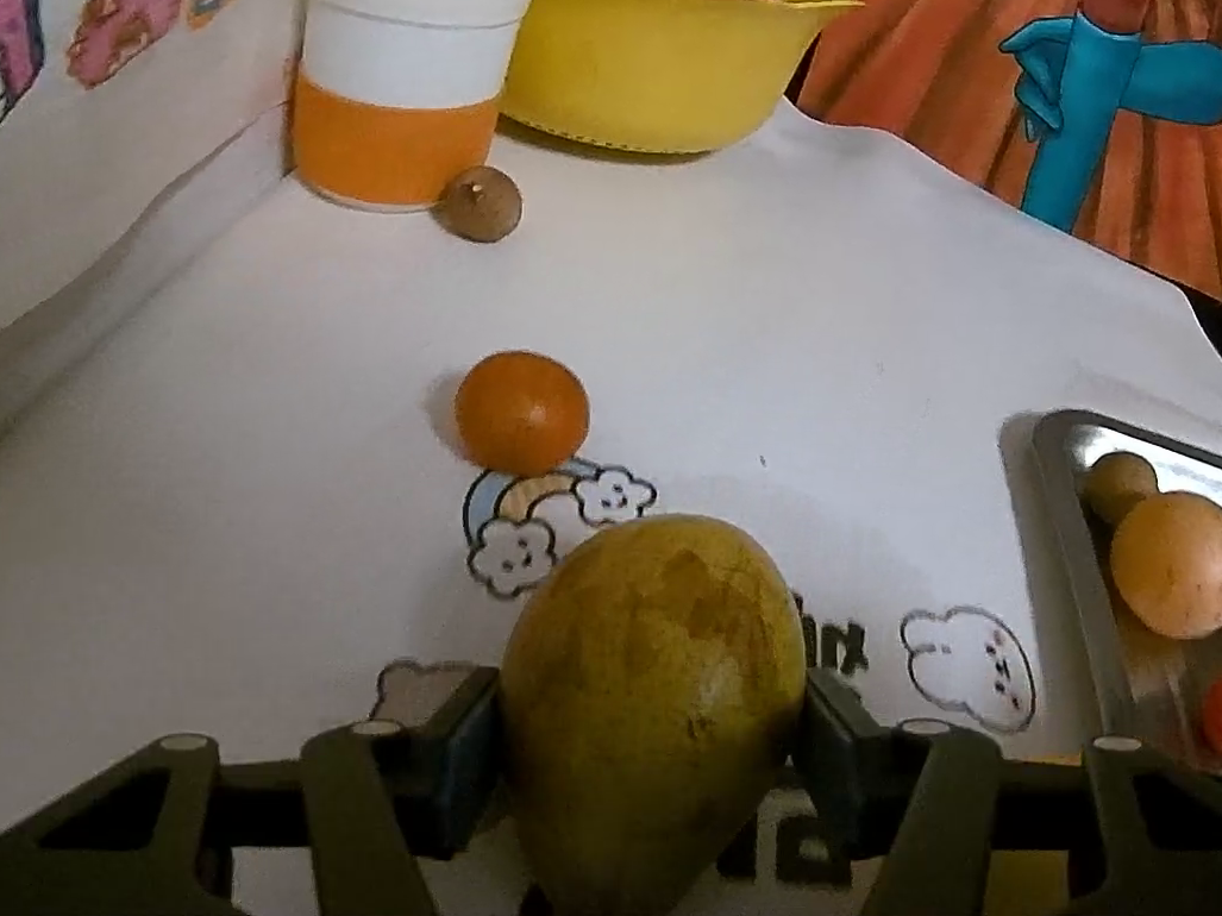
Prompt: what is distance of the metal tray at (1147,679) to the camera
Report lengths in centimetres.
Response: 22.4 centimetres

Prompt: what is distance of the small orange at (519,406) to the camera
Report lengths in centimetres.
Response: 20.9 centimetres

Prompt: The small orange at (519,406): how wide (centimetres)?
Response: 3.2 centimetres

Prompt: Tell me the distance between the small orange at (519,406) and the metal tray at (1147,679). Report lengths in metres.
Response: 0.193 metres

